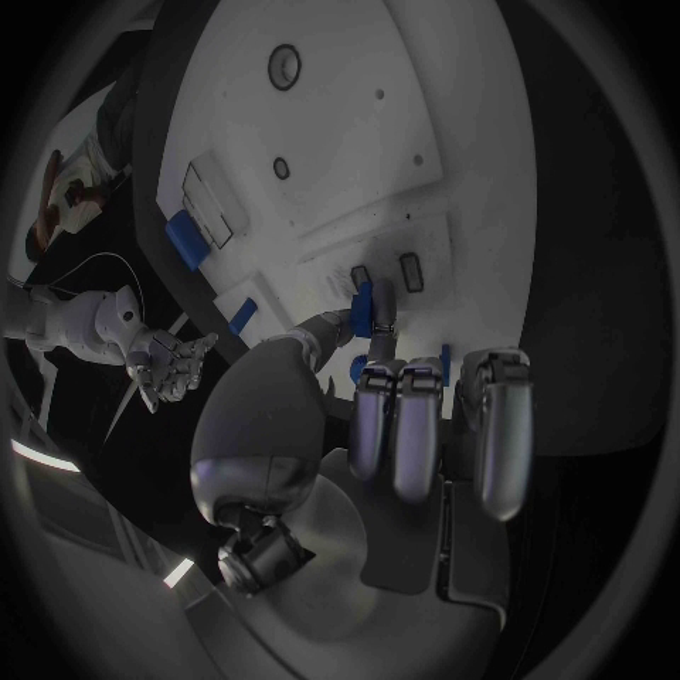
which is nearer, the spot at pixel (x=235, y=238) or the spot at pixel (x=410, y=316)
the spot at pixel (x=410, y=316)
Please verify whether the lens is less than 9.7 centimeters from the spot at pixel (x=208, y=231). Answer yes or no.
no
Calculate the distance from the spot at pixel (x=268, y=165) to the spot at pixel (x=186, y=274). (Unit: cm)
34.2 centimeters
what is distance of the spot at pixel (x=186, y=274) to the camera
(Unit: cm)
31.1 centimeters
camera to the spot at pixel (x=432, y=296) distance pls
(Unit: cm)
11.8 centimeters
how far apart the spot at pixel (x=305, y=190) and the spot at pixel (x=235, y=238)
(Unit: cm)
11.2 centimeters
